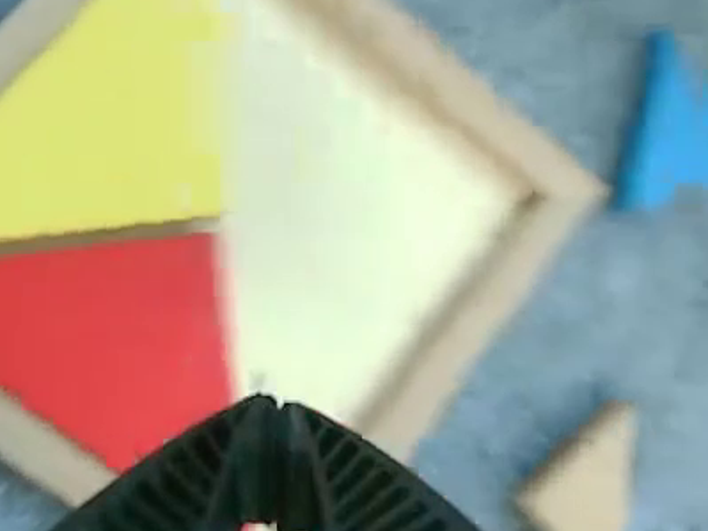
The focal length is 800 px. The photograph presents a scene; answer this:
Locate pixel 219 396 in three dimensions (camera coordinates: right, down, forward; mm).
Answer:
(-27, 27, 161)

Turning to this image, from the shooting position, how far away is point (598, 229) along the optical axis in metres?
0.193

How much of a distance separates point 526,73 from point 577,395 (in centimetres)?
7.6

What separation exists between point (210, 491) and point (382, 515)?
0.022 metres

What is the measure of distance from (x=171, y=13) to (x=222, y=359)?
0.070 m

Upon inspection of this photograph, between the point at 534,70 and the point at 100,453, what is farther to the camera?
the point at 534,70

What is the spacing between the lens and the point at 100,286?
15.5 cm

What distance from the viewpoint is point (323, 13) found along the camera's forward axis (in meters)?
0.174

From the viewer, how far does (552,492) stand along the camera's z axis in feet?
0.580

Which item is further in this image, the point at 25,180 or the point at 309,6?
the point at 309,6

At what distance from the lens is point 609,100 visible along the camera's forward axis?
196 mm

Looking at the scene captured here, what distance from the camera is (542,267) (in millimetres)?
183

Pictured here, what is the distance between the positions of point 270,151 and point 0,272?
0.060 m

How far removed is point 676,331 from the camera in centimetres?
19.7

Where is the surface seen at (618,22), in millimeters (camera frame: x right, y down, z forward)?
(64, -59, 198)

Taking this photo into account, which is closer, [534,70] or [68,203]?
[68,203]

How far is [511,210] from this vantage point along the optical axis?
185 mm

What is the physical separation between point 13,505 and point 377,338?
82 mm

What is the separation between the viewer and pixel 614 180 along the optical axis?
0.195 metres

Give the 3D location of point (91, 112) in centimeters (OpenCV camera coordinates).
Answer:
(-5.2, -3.0, 15.6)

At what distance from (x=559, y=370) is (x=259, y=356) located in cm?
7.1
